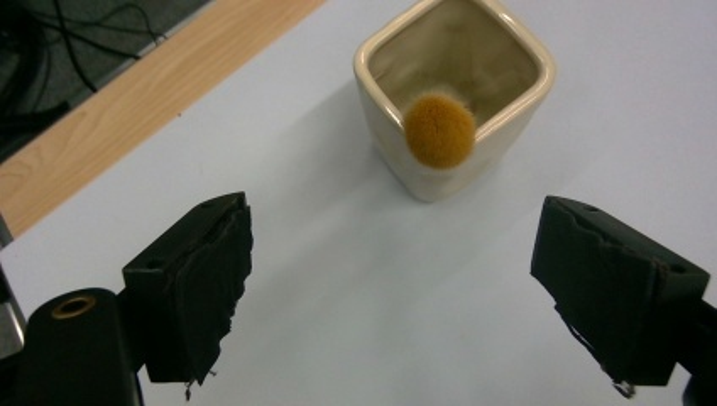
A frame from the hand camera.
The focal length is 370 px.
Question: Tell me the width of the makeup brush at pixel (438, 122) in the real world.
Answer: 27 millimeters

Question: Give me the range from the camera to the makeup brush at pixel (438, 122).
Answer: 123 millimeters

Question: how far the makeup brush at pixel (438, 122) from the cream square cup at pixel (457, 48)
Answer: 130 millimeters

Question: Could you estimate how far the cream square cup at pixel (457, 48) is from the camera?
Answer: 227 millimeters

